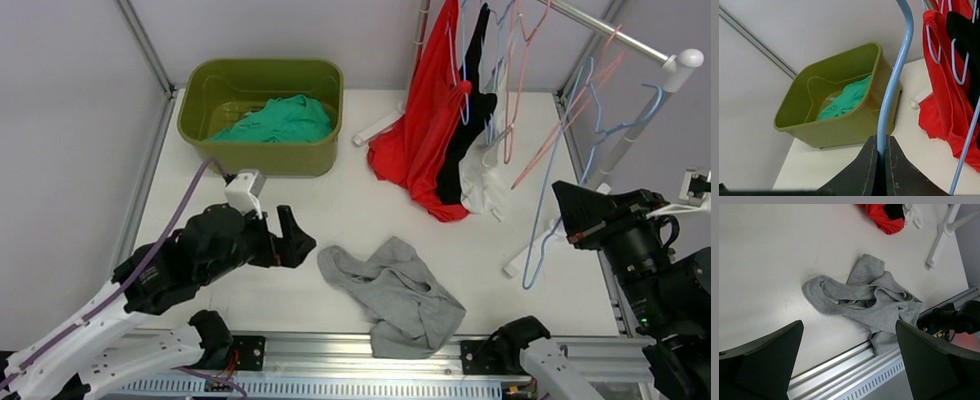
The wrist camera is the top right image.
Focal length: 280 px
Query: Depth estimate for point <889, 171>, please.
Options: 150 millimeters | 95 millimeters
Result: 95 millimeters
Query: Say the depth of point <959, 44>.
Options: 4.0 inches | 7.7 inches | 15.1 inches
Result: 15.1 inches
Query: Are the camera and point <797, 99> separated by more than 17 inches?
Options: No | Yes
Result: Yes
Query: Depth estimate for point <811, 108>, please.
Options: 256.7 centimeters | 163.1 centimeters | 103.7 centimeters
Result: 103.7 centimeters
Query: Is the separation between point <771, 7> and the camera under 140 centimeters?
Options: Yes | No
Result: Yes
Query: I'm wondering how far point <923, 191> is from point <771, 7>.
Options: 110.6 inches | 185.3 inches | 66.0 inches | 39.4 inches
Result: 39.4 inches
